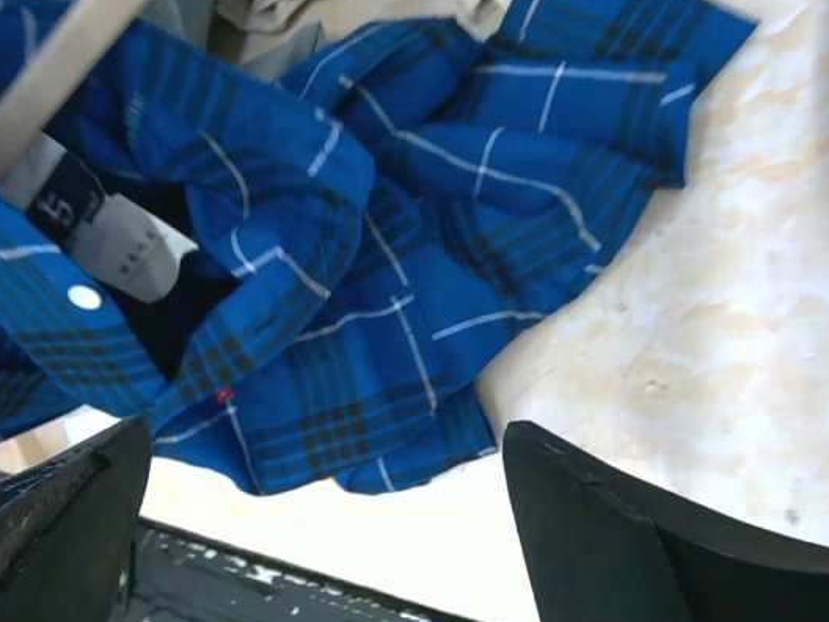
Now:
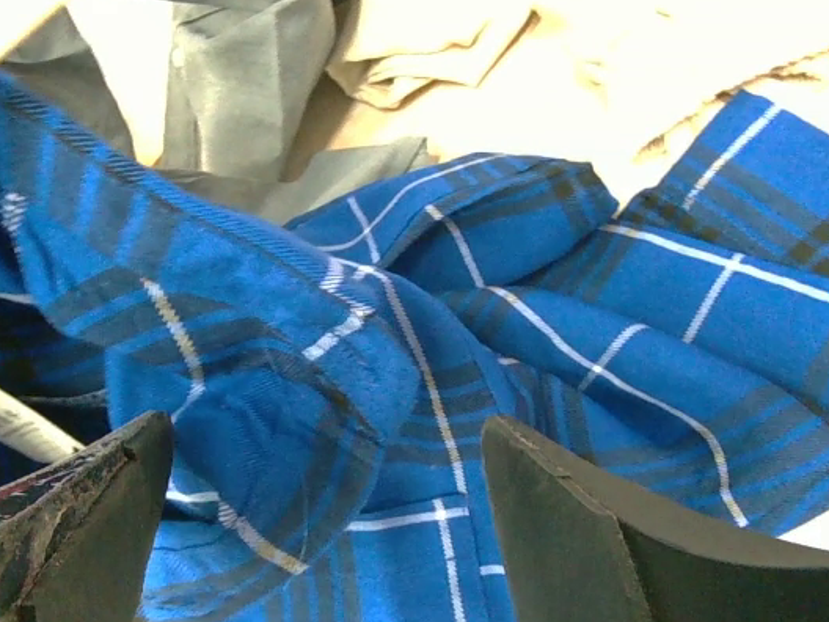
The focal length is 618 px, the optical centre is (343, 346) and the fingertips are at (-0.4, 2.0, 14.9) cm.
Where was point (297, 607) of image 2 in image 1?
[315, 387]
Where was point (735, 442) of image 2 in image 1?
[580, 191]
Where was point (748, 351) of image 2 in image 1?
[577, 126]
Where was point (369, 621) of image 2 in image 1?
[360, 380]
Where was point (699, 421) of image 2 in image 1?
[558, 186]
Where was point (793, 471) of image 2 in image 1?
[615, 194]
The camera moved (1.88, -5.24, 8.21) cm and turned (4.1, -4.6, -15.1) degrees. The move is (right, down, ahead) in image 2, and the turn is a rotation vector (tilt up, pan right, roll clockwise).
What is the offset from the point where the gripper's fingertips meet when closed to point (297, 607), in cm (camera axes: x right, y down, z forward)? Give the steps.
Same point in image 1: (315, 387)
Lens distortion: small
Corrected for the turn = (315, 387) rotated by (-4.1, 4.6, 15.1) degrees = (348, 429)
Parallax in y = 429 - 607 = -178 px
Pixels from centre = 429 - 346 = 83 px
Depth = (focal length · move down - pixels from centre · move ahead) / parallax = (618 · (-5.24) - 83 · 8.21) / (-178) = (-3238.32 - 681.43) / (-178) = -3919.75 / (-178) = 22.0 cm
Right of the camera = (x - centre x) · depth / focal length = (297 - 343) · 22.0 / 618 = -1.6 cm
Down from the camera = (y - centre y) · depth / focal length = (607 - 346) · 22.0 / 618 = 9.3 cm
Offset = (right, down, depth) - fingertips = (-1.6, 9.3, 22.0) - (-0.4, 2.0, 14.9) = (-1.2, 7.3, 7.1) cm
If I closed now, would that point be between the fingertips? no
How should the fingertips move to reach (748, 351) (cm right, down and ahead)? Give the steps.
Same point in image 1: (577, 126)
Lens distortion: small
Corrected for the turn = (577, 126) rotated by (-4.1, 4.6, 15.1) degrees = (675, 243)
Parallax in y = 243 - 351 = -108 px
Pixels from centre = 243 - 346 = -103 px
Depth = (focal length · move down - pixels from centre · move ahead) / parallax = (618 · (-5.24) - (-103) · 8.21) / (-108) = (-3238.32 - (-845.63)) / (-108) = -2392.69 / (-108) = 22.2 cm
Right of the camera ≈ 14.8 cm
Down from the camera ≈ 0.2 cm
Offset = (right, down, depth) - fingertips = (14.8, 0.2, 22.2) - (-0.4, 2.0, 14.9) = (15.2, -1.8, 7.3) cm
If I closed now, would that point be between the fingertips? no
